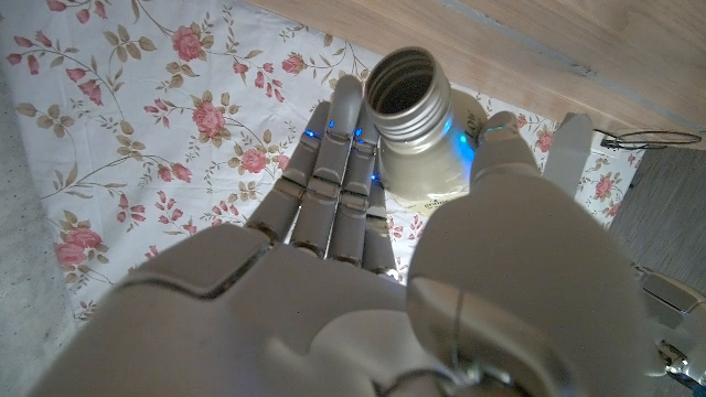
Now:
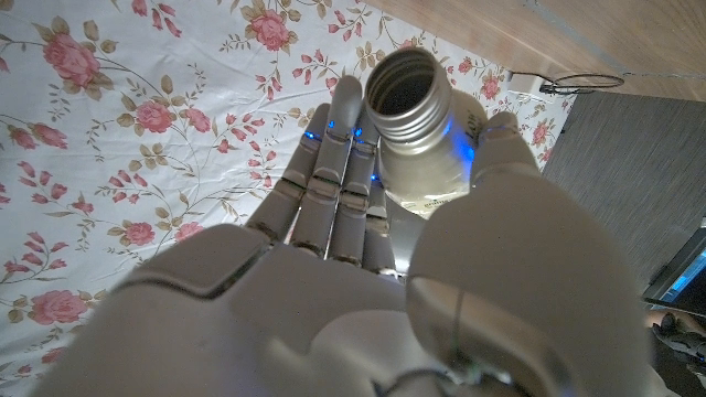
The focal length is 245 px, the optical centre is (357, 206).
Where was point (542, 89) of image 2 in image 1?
[603, 144]
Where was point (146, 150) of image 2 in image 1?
[242, 186]
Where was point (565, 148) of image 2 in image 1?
[636, 203]
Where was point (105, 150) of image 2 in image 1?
[214, 185]
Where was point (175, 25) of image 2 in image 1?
[281, 94]
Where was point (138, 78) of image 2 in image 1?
[248, 132]
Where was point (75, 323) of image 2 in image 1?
hidden
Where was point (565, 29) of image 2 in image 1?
[627, 93]
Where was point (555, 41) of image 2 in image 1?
[616, 102]
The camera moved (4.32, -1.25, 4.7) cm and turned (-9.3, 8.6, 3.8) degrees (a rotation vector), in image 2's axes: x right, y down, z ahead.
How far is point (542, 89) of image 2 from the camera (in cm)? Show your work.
Same point in image 1: (603, 144)
Lens distortion: small, but non-square pixels can throw off triangulation
Depth by eye: about 68.8 cm
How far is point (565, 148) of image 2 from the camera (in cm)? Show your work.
Same point in image 1: (636, 203)
Lens distortion: small
Corrected for the turn = (636, 203) rotated by (9.3, -8.6, -3.8) degrees = (566, 151)
Shift in y = 151 - 148 = 3 px, too small to triangulate
Depth by eye: about 173.5 cm
